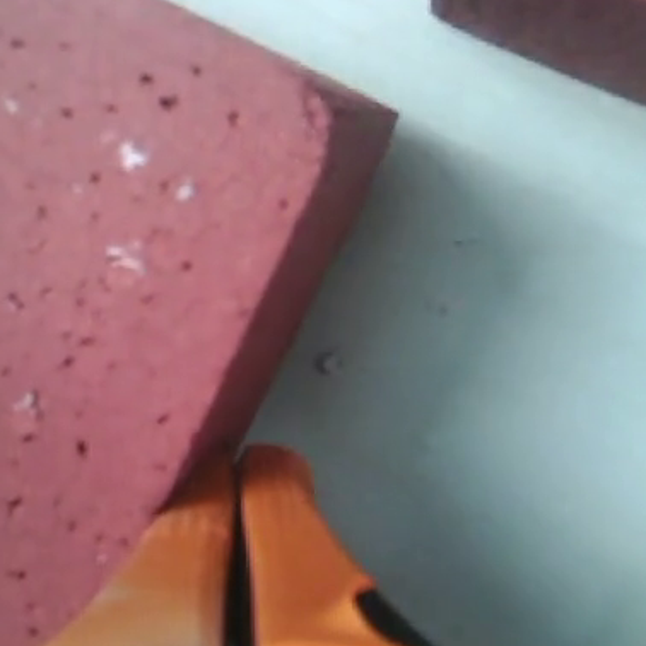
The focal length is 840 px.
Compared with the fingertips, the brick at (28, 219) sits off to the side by 25 millimeters to the left.
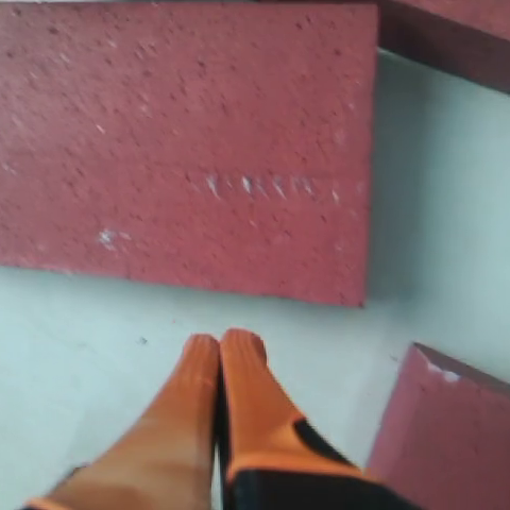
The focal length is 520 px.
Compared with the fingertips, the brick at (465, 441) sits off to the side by 91 millimeters to the right.
